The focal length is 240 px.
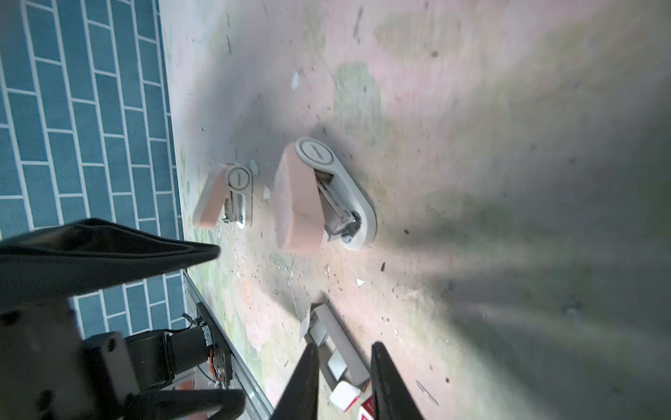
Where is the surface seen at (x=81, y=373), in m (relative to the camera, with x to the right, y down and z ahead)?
(-0.133, 0.073, 0.120)

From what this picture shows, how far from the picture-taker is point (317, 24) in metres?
0.144

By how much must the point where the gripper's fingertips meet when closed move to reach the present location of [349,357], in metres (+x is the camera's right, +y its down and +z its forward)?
(0.006, 0.028, 0.051)

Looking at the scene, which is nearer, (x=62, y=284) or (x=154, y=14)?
(x=62, y=284)

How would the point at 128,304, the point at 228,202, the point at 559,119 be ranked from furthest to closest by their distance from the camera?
1. the point at 128,304
2. the point at 228,202
3. the point at 559,119

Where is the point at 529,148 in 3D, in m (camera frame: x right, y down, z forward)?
(0.060, -0.021, 0.075)

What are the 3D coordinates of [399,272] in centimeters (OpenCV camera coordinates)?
(2.9, 2.5, 11.8)

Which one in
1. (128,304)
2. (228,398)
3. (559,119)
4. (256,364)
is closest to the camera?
(559,119)

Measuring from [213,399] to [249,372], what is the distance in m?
0.190

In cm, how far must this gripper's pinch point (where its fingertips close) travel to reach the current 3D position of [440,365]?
4.9

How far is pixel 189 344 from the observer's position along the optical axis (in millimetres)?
405

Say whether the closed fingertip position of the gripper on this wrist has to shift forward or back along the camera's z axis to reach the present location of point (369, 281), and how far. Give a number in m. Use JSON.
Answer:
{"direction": "forward", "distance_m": 0.040}

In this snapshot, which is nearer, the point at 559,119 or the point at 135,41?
the point at 559,119

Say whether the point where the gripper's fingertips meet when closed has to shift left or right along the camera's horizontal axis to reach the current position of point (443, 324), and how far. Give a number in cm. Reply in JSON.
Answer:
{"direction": "right", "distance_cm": 4.6}

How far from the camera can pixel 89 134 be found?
1.713ft

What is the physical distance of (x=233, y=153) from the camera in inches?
10.82

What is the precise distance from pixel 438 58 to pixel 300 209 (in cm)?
7.9

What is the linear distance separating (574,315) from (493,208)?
0.037 meters

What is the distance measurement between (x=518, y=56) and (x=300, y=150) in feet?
0.313

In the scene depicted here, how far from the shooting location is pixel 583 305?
0.229 feet

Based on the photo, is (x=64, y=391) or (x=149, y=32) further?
(x=149, y=32)

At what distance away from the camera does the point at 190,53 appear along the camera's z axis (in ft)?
1.215

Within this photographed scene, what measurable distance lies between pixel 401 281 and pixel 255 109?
0.194m

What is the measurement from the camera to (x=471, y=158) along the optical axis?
0.088 meters

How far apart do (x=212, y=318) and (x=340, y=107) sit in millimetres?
466

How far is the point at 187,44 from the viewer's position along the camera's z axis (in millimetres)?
379

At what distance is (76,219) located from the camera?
0.523 meters
